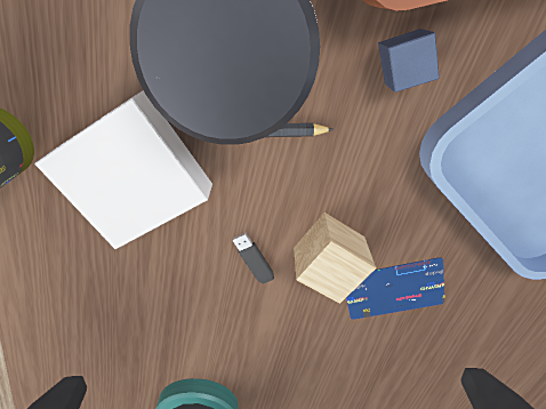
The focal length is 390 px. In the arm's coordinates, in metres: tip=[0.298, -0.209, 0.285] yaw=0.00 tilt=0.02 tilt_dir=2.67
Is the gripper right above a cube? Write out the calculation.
Cube: at (409, 59)
Going straight down, the gripper lands at: (272, 138)
Offset right in the image: about 0.080 m
Offset up in the image: about 0.054 m
Image right, in the arm's axes = (cos(yaw), sin(yaw)) = (cos(0.00), sin(0.00)) = (1.000, 0.000)
Image up, in the arm's axes = (-sin(yaw), cos(yaw)) = (0.000, 1.000)
Move = offset right * image right + offset up * image up = 0.080 * (1.000, 0.000) + 0.054 * (0.000, 1.000) = (0.080, 0.054) m
Goal = tip + move = (0.298, -0.209) + (0.080, 0.054) = (0.378, -0.155) m
Length of the move = sqrt(0.080^2 + 0.054^2) = 0.097 m
Lined up (within 0.02 m)? 0.097 >= 0.02, so no
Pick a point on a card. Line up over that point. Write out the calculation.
Card: at (399, 289)
Going straight down, the gripper lands at: (272, 138)
Offset right in the image: about 0.110 m
Offset up in the image: about -0.142 m
Image right, in the arm's axes = (cos(yaw), sin(yaw)) = (cos(0.00), sin(0.00)) = (1.000, 0.000)
Image up, in the arm's axes = (-sin(yaw), cos(yaw)) = (0.000, 1.000)
Move = offset right * image right + offset up * image up = 0.110 * (1.000, 0.000) + (-0.142) * (0.000, 1.000) = (0.110, -0.142) m
Goal = tip + move = (0.298, -0.209) + (0.110, -0.142) = (0.408, -0.351) m
Length of the move = sqrt(0.110^2 + (-0.142)^2) = 0.180 m
Lined up before moving (within 0.02 m)? 0.180 >= 0.02, so no
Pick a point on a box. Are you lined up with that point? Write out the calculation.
Box: at (127, 171)
Going straight down, the gripper lands at: (272, 138)
Offset right in the image: about -0.099 m
Offset up in the image: about -0.012 m
Image right, in the arm's axes = (cos(yaw), sin(yaw)) = (cos(0.00), sin(0.00)) = (1.000, 0.000)
Image up, in the arm's axes = (-sin(yaw), cos(yaw)) = (0.000, 1.000)
Move = offset right * image right + offset up * image up = -0.099 * (1.000, 0.000) + (-0.012) * (0.000, 1.000) = (-0.099, -0.012) m
Goal = tip + move = (0.298, -0.209) + (-0.099, -0.012) = (0.199, -0.221) m
Length of the move = sqrt((-0.099)^2 + (-0.012)^2) = 0.100 m
Lined up (within 0.02 m)? 0.100 >= 0.02, so no
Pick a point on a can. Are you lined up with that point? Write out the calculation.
Can: at (225, 63)
Going straight down, the gripper lands at: (272, 138)
Offset right in the image: about -0.017 m
Offset up in the image: about 0.068 m
Image right, in the arm's axes = (cos(yaw), sin(yaw)) = (cos(0.00), sin(0.00)) = (1.000, 0.000)
Image up, in the arm's axes = (-sin(yaw), cos(yaw)) = (0.000, 1.000)
Move = offset right * image right + offset up * image up = -0.017 * (1.000, 0.000) + 0.068 * (0.000, 1.000) = (-0.017, 0.068) m
Goal = tip + move = (0.298, -0.209) + (-0.017, 0.068) = (0.281, -0.141) m
Length of the move = sqrt((-0.017)^2 + 0.068^2) = 0.070 m
Lined up (within 0.02 m)? 0.070 >= 0.02, so no
